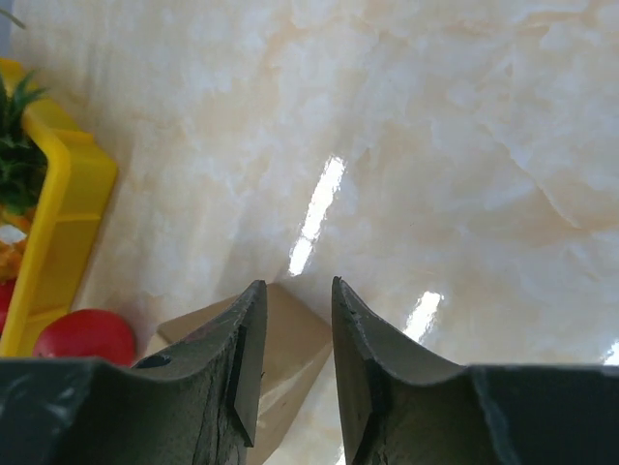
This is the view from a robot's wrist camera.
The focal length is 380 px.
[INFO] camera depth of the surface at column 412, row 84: 21.0 cm
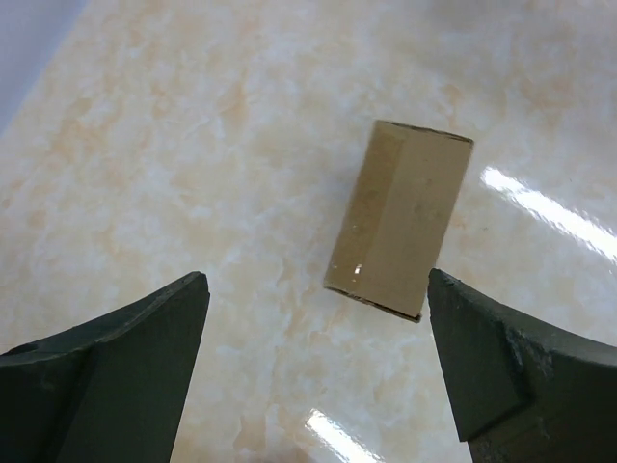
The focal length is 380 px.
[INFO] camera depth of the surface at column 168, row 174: 39.1 cm
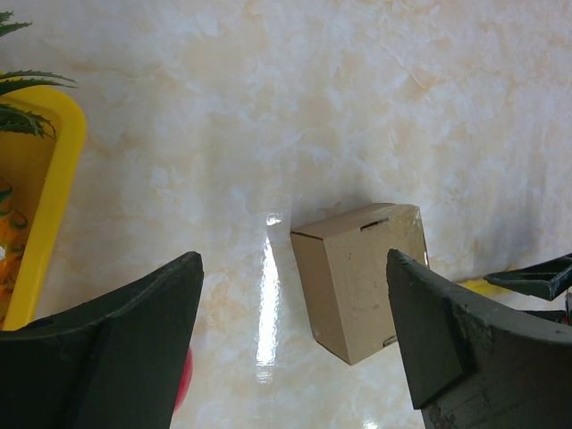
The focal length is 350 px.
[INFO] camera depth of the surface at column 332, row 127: 33.7 cm
